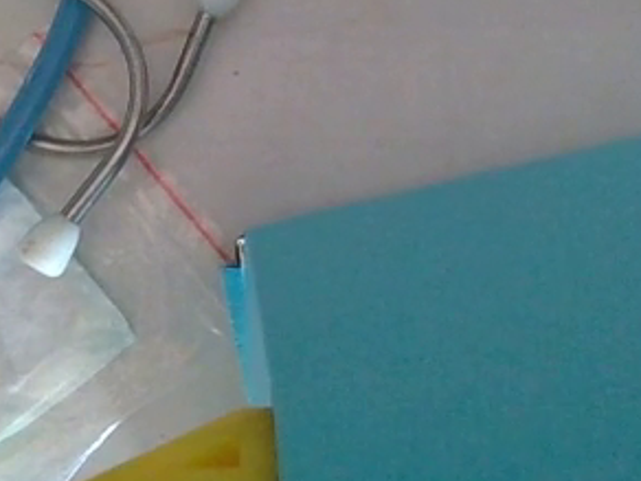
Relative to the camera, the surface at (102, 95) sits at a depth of 0.206 m.
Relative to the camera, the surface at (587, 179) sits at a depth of 0.205 m.
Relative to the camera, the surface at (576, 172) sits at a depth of 0.209 m.
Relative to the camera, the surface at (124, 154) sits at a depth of 0.200 m.
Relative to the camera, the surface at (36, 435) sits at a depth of 0.208 m.
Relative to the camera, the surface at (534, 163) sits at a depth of 0.217 m.
